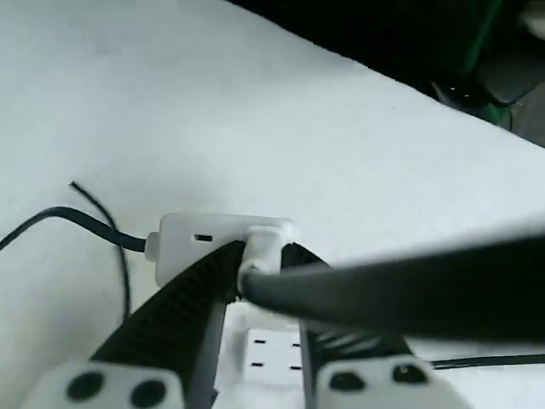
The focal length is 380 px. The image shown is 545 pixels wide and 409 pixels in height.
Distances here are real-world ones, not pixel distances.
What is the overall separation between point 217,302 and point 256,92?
254mm

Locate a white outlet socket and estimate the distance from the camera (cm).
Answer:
(189, 243), 14.5 cm

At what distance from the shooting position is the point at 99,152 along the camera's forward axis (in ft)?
0.945

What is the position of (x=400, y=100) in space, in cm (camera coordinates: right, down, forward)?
(10.6, -9.2, 33.9)

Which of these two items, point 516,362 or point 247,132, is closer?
point 516,362

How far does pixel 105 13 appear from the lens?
0.354 meters

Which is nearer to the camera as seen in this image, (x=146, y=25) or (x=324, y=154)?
(x=324, y=154)

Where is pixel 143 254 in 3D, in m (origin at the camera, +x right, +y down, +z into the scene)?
(-0.091, 0.033, 0.256)

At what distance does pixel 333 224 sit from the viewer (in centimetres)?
27.9

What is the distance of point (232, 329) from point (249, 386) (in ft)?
0.112

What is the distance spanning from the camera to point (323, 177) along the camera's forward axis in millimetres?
296

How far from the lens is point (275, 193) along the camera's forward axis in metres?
0.286

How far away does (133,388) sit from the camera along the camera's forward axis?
7.2 centimetres

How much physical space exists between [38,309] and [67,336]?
0.085ft

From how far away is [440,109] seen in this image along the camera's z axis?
339 mm

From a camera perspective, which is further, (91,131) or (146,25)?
(146,25)

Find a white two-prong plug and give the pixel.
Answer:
(266, 241)

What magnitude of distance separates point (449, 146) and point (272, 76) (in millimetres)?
162

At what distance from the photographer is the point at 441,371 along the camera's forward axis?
0.240m

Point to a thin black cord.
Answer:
(69, 217)
